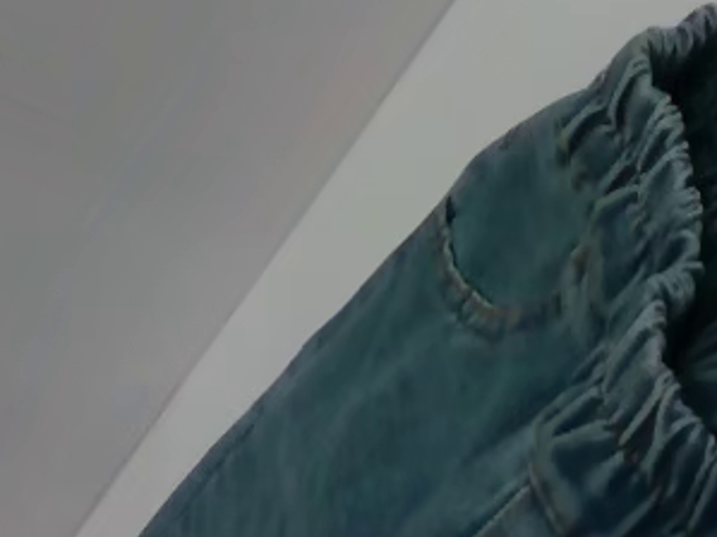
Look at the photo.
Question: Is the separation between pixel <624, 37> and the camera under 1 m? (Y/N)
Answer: Y

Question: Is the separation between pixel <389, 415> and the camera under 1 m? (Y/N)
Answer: Y

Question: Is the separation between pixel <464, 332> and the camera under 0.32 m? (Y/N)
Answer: N

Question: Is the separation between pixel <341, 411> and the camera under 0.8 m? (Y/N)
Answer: Y

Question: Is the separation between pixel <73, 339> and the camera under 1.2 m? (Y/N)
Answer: Y

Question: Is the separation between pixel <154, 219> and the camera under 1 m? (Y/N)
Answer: Y

